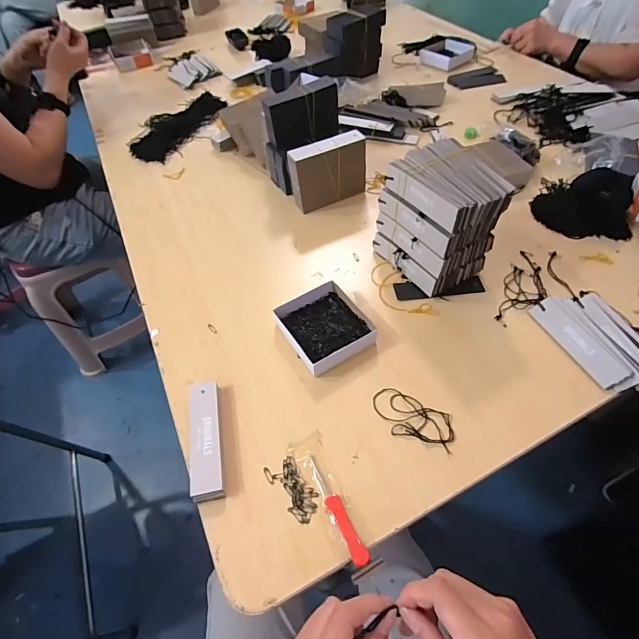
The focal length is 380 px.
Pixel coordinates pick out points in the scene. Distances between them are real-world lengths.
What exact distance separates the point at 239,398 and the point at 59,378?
1.175 metres

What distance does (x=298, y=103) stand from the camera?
0.620 metres

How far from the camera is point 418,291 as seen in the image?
53.8cm

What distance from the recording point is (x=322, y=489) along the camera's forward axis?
390 mm

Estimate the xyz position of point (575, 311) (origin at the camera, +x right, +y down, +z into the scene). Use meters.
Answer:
(0.328, -0.011, 0.488)

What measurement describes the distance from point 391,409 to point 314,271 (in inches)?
9.57

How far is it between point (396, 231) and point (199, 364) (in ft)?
1.047

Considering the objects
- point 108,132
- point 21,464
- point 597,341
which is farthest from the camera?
point 21,464

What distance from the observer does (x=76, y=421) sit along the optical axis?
1.226 meters

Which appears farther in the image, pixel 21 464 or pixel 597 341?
pixel 21 464

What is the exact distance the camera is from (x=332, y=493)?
387 mm

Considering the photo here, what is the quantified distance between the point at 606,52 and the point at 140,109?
1.166 m

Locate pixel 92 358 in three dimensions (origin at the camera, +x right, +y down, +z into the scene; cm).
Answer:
(-75.1, 12.8, 126.4)

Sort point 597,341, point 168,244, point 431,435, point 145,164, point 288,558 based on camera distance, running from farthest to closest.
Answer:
point 145,164 > point 168,244 > point 597,341 > point 431,435 > point 288,558

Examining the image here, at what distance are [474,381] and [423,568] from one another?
0.324 meters

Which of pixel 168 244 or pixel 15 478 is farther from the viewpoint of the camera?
pixel 15 478

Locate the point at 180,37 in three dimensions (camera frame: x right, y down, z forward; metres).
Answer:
(-0.440, -0.892, 1.205)

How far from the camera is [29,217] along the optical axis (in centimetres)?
90.0

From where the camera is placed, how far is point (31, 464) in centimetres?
114.5

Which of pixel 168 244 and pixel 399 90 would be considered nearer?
pixel 168 244

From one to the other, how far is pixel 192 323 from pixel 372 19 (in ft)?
2.811

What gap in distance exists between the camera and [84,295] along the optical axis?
1401 millimetres

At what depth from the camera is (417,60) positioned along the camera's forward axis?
1.019 metres
